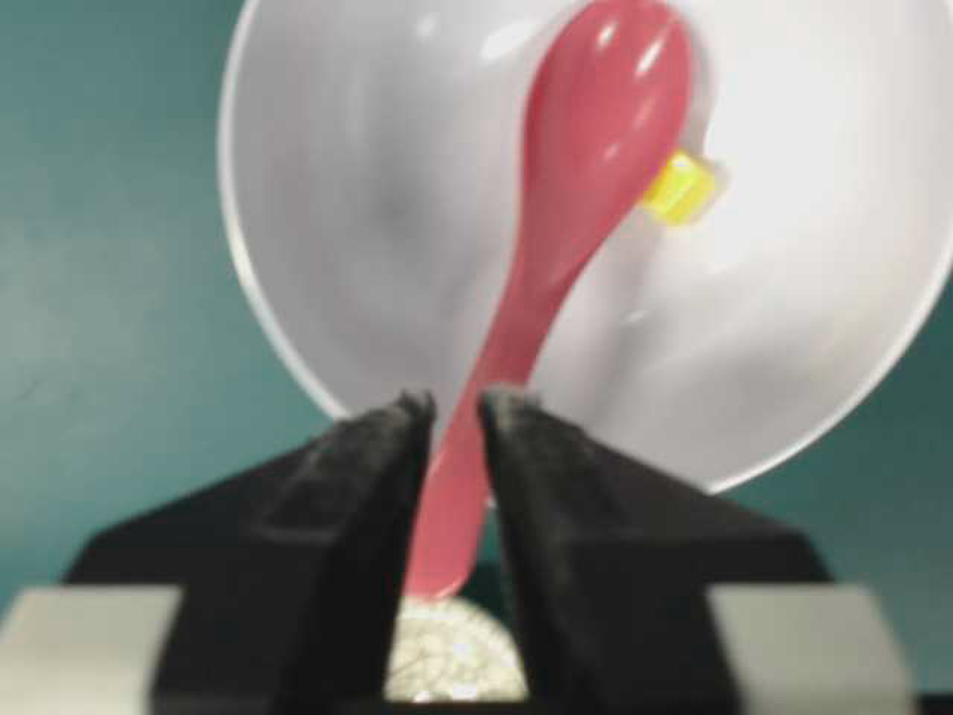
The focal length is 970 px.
How wide should I open the fingers to get around the yellow hexagonal prism block at (681,188)?
around 14 mm

How far is the yellow hexagonal prism block at (681,188) located from the scoop at (611,90)?
around 30 mm

What's the camera's distance to the yellow hexagonal prism block at (681,188)?
around 239 mm

Which sits further from the lens, the scoop at (611,90) or the spoon handle at (454,508)?
the scoop

